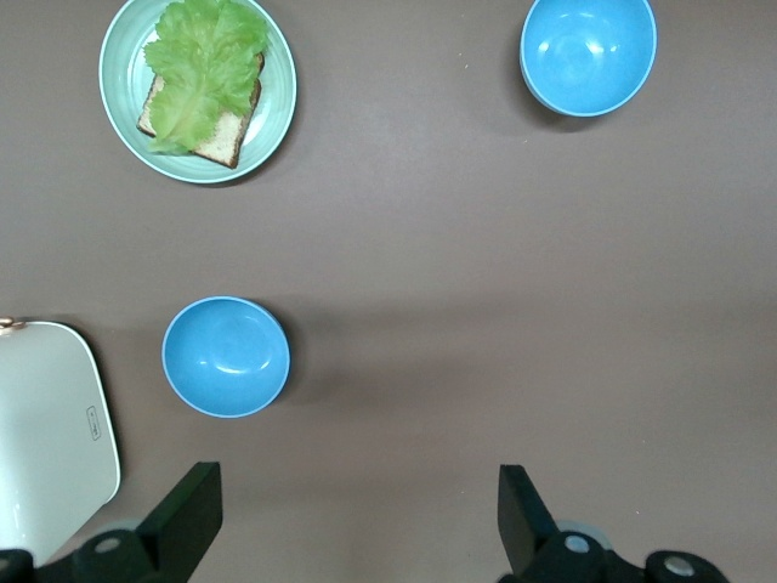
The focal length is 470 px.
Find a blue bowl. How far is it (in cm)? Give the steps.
Location: (225, 346)
Edge pixels: (162, 357), (289, 357)
Span in pixels = 289 - 162 = 127 px
Actual span ≈ 13.3 cm
Distance from the camera = focal length · actual span / span in pixels = 470 · 13.3 / 127 = 49.2 cm
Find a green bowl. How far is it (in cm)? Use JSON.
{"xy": [125, 73], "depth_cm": 48.8}
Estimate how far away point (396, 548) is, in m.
0.606
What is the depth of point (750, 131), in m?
0.521
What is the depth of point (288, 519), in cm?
59.6
